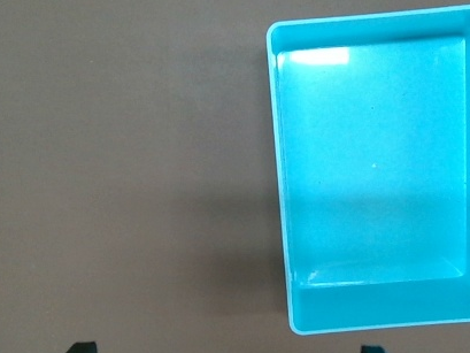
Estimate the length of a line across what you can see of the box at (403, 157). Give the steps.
True span ≈ 31.9 cm
Endpoints: (392, 12), (416, 324)
Span in pixels = √((416 - 392)² + (324 - 12)²) = 313 px
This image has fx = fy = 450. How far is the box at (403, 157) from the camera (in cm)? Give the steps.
Depth = focal length · true span / span in pixels = 450 · 31.9 / 313 = 45.9 cm
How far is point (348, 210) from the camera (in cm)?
54.9
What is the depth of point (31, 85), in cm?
52.6
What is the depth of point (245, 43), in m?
0.51
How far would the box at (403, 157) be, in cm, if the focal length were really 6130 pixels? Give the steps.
Depth = focal length · true span / span in pixels = 6130 · 31.9 / 313 = 624.8 cm
